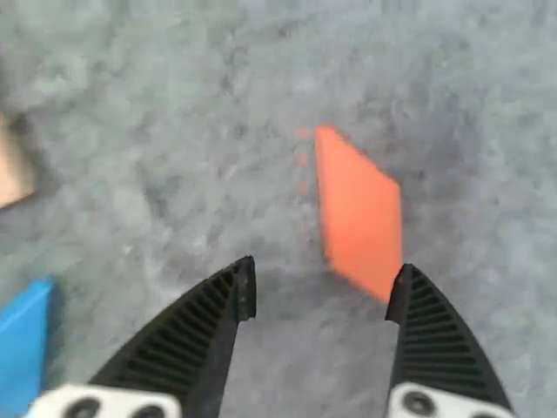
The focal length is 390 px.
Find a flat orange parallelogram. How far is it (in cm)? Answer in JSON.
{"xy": [359, 210], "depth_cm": 14.2}
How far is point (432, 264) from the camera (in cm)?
16.4
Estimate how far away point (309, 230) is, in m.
0.144
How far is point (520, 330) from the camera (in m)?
0.190
